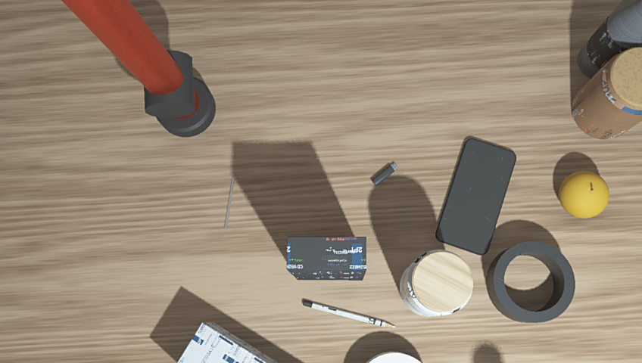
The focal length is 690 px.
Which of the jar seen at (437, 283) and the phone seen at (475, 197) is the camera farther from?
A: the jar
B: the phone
B
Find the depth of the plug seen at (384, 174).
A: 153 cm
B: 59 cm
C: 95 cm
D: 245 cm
C
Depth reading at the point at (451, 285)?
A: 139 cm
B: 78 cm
B
